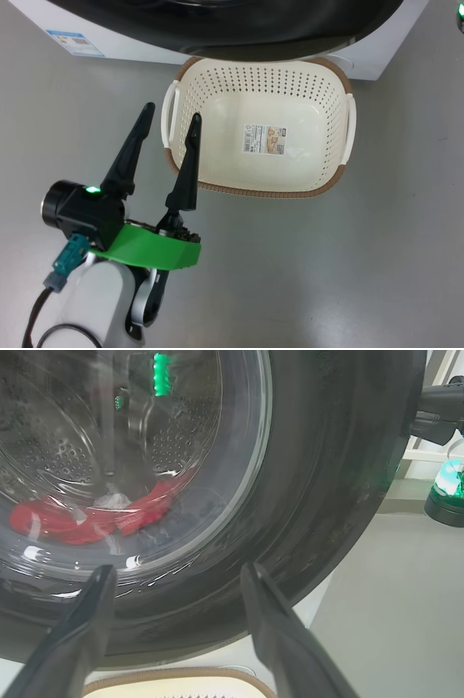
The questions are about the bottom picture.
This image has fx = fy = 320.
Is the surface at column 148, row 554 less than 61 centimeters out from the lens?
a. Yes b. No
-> a
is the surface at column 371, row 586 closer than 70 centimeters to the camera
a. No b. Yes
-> a
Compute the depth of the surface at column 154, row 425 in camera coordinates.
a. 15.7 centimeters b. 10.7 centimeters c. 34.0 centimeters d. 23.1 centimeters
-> c
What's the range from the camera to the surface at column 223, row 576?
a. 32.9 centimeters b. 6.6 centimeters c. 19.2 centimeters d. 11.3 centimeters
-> a
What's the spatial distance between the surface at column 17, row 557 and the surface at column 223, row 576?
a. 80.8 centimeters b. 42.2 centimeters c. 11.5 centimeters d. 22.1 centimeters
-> d
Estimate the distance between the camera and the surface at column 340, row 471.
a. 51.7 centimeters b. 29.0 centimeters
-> b
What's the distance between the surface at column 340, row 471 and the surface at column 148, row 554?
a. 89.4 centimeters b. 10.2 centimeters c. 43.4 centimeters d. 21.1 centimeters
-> d
